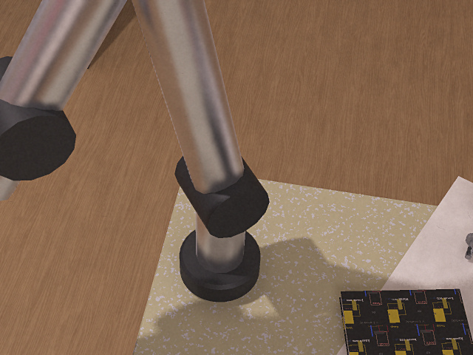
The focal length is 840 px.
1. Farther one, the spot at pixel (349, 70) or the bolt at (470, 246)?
the spot at pixel (349, 70)
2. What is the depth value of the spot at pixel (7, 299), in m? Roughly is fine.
1.8 m
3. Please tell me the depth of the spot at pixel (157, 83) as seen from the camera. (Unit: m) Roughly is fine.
2.2 m
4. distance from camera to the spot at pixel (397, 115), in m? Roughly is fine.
2.1 m
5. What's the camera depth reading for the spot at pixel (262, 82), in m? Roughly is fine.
2.2 m
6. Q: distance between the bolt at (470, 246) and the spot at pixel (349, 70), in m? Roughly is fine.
1.2 m
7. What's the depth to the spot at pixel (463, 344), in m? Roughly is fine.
1.0 m
